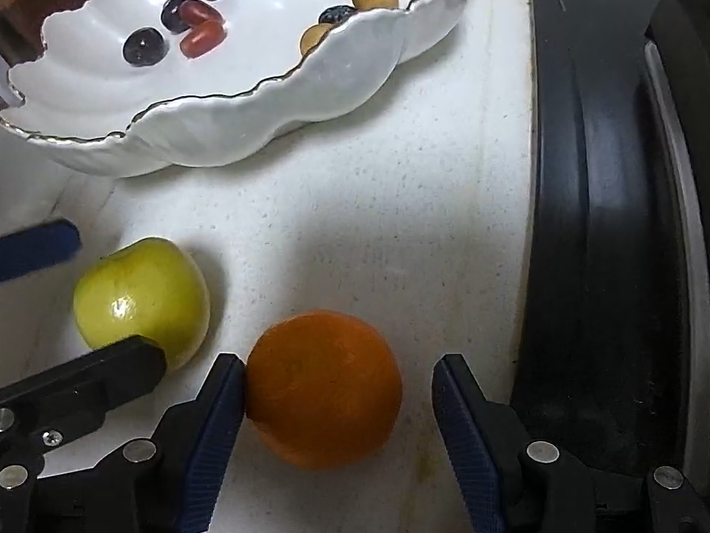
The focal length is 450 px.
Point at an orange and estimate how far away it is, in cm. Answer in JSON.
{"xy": [323, 390], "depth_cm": 10.7}
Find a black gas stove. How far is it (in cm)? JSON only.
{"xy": [697, 251], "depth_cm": 10.8}
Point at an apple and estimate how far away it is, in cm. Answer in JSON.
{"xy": [140, 299], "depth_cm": 12.7}
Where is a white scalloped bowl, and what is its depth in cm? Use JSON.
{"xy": [213, 98], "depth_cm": 12.4}
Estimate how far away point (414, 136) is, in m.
0.18
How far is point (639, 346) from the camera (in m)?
0.11
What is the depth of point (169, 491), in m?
0.07
